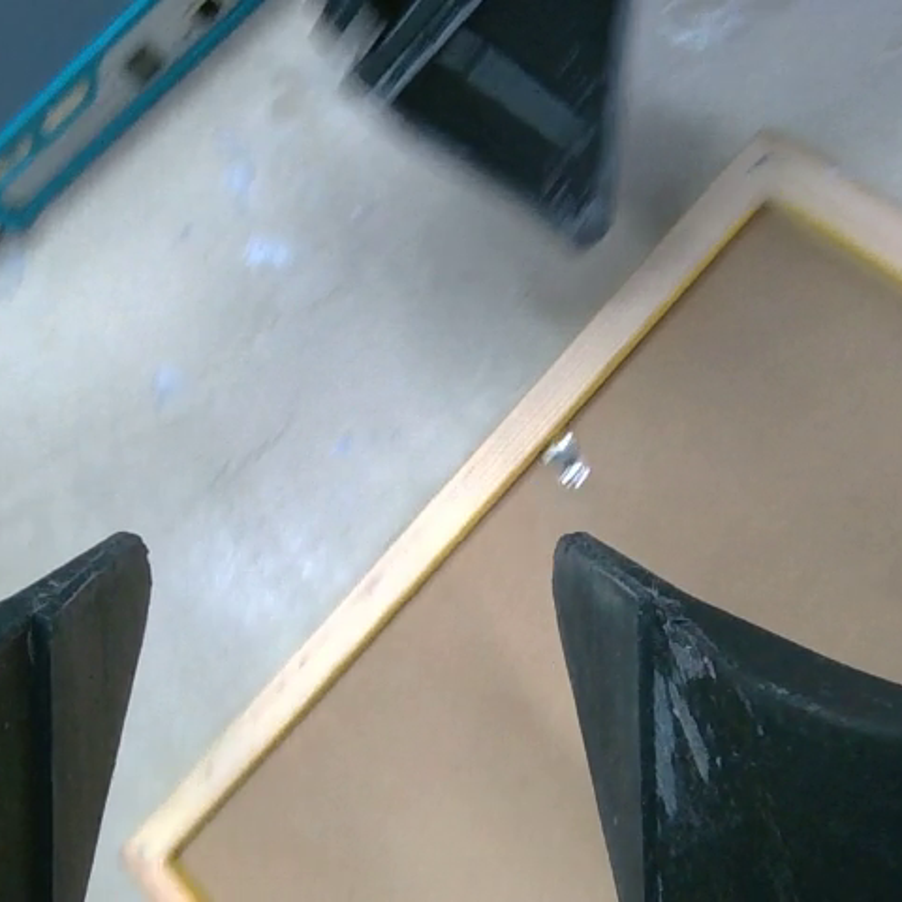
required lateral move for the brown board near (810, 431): right
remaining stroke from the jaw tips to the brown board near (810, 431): 7.9 cm
